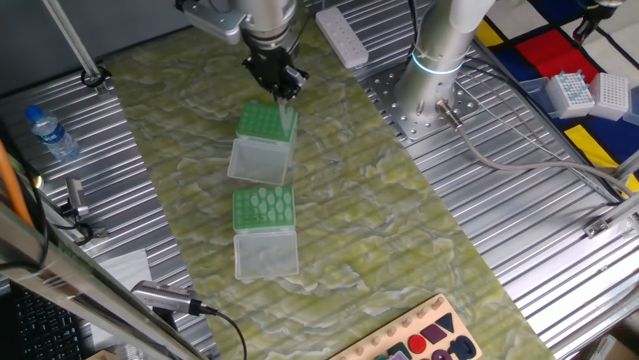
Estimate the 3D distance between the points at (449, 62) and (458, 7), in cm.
17.2
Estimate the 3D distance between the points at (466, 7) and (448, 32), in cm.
8.2
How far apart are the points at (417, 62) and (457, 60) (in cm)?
9.1
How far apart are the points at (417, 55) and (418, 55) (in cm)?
0.4
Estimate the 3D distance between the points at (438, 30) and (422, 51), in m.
0.078
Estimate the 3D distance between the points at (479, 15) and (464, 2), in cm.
7.8
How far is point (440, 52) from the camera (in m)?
1.021
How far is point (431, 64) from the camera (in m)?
1.059
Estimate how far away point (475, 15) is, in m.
0.929
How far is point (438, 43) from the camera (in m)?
1.002
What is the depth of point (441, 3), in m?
0.925
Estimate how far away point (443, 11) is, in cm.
93.5
